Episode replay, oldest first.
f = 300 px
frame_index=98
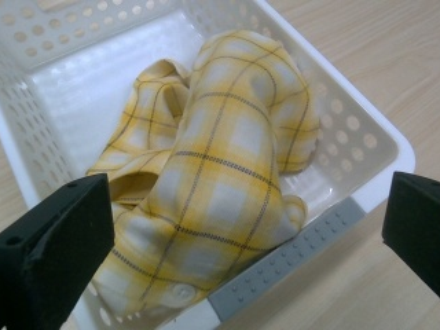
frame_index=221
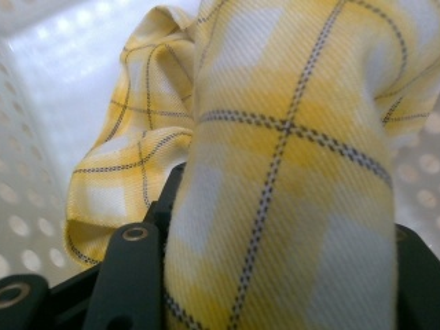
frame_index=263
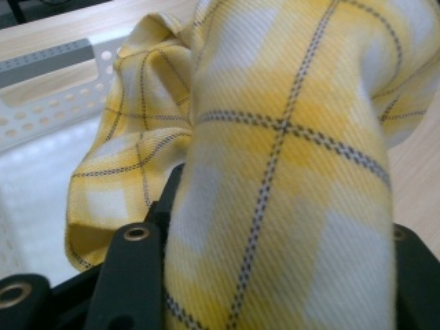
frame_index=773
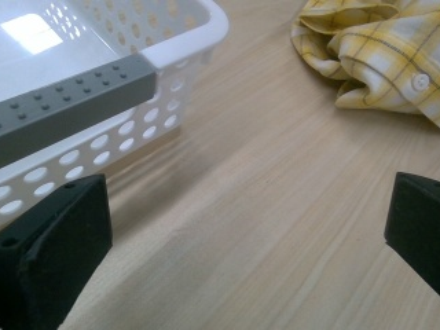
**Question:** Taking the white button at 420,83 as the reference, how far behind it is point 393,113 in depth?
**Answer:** 53mm.

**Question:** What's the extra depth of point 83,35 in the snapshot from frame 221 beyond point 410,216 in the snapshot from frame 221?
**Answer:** Something like 36mm.

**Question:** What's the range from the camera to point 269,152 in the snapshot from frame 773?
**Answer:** Approximately 190mm.

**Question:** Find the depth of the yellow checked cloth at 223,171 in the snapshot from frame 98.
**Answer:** 118mm or so.

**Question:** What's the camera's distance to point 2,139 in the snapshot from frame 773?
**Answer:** Point 2,139 in the snapshot from frame 773 sits about 78mm away.

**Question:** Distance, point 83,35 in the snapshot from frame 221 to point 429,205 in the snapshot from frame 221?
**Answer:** ~215mm

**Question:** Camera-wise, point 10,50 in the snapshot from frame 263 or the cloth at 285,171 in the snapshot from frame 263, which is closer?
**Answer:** Looks like the cloth at 285,171 in the snapshot from frame 263.

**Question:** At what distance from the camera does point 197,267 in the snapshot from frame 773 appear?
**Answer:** It's about 143mm away.

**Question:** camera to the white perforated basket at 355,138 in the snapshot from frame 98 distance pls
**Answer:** I'd estimate 177mm.

